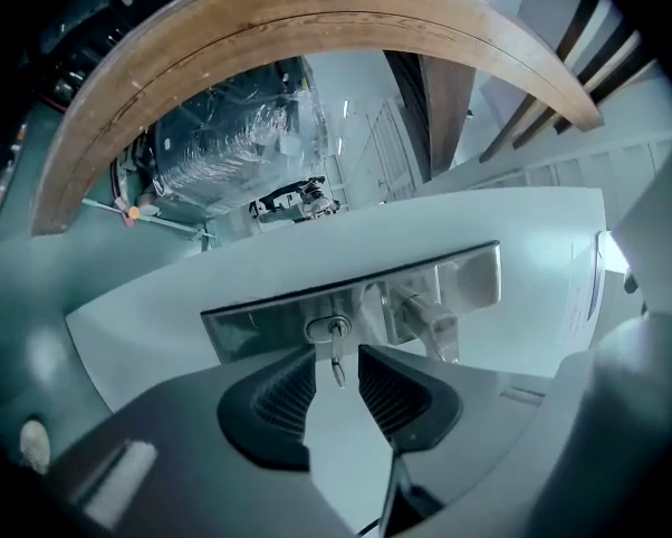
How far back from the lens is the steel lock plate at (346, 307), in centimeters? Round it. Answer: 14 cm
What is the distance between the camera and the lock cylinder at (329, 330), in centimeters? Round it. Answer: 15 cm
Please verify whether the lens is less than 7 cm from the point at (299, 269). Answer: no
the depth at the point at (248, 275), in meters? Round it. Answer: 0.14 m
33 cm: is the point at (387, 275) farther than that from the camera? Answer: no
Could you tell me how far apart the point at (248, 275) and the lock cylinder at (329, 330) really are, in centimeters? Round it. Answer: 9 cm
